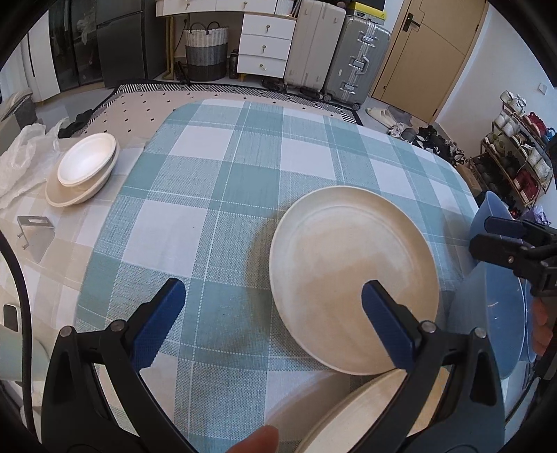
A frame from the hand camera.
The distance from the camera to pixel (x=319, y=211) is 26 cm.
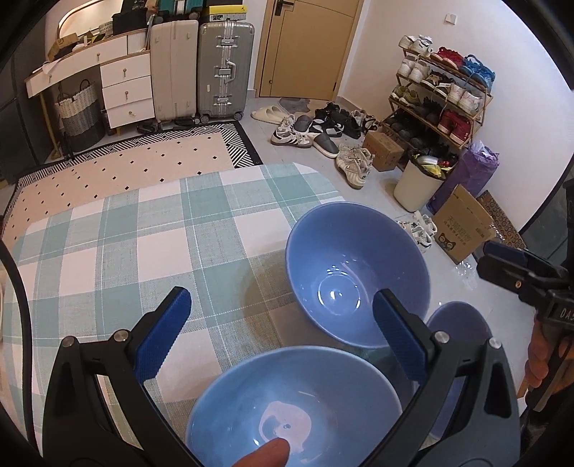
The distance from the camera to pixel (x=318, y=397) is 19 cm.
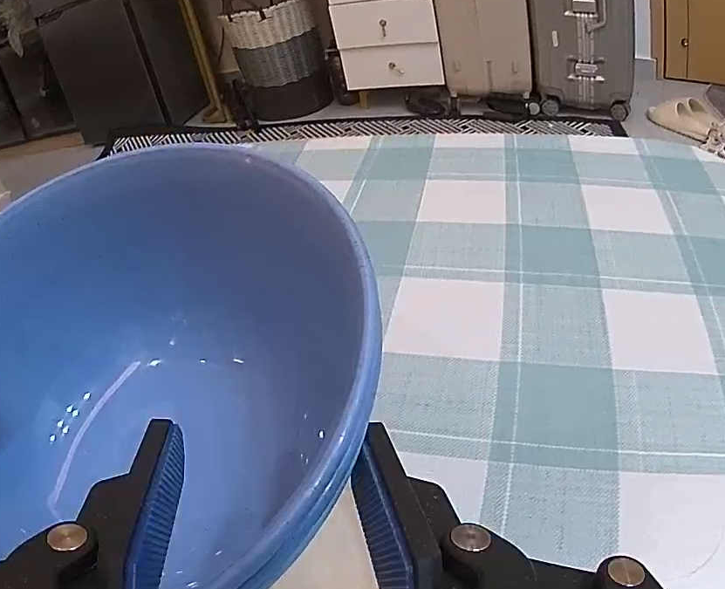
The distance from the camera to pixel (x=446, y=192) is 53 cm.
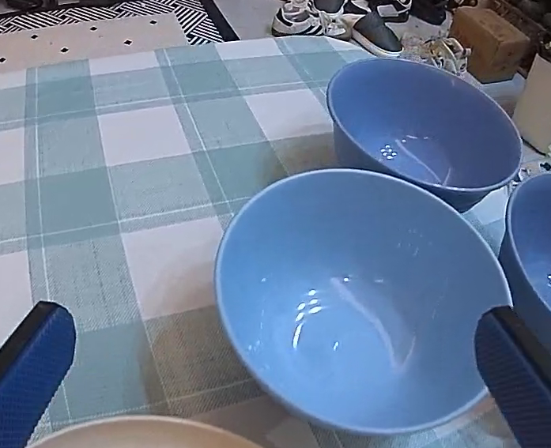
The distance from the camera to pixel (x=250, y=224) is 33 cm.
